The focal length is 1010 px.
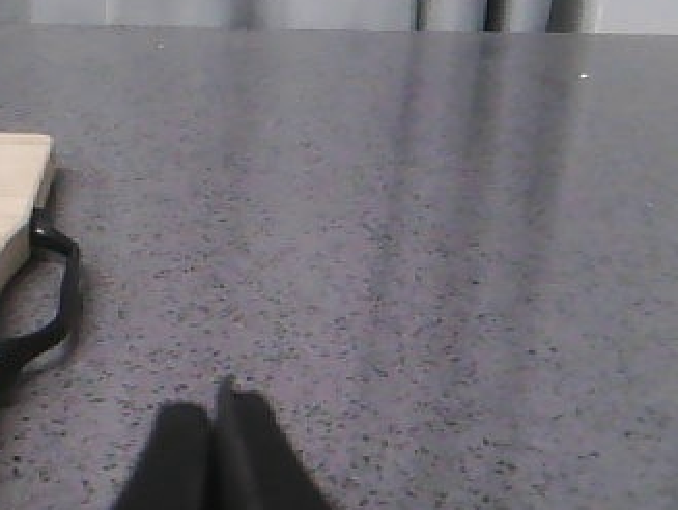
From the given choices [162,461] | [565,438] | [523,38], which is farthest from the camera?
[523,38]

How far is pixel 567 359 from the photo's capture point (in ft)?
1.104

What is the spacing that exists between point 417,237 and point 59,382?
0.170m

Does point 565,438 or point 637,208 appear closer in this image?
point 565,438

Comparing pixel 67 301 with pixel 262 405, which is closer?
pixel 262 405

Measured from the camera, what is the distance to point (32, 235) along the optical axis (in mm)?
366

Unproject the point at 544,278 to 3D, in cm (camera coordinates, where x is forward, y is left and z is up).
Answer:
(38.9, -7.5, -0.8)

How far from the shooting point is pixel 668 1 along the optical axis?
30.47 inches

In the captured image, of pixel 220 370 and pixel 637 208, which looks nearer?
pixel 220 370

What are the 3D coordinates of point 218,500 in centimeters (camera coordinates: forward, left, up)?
(9.1, 1.1, -2.2)

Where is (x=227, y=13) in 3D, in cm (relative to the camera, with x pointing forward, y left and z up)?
(75.2, 8.4, 18.2)

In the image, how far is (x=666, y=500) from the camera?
0.277m

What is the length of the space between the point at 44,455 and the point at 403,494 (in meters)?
0.095

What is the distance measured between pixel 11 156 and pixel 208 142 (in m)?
0.116

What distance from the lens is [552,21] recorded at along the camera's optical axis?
0.791 m

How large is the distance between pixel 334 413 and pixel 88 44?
17.93 inches

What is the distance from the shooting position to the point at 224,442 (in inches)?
3.94

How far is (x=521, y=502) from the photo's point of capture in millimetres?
271

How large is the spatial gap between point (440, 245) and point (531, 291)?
4.5 cm

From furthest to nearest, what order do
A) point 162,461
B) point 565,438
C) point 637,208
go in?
point 637,208 → point 565,438 → point 162,461

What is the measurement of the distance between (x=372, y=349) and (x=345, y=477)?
0.068 meters

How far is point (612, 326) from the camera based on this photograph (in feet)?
1.179

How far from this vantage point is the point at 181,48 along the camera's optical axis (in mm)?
677
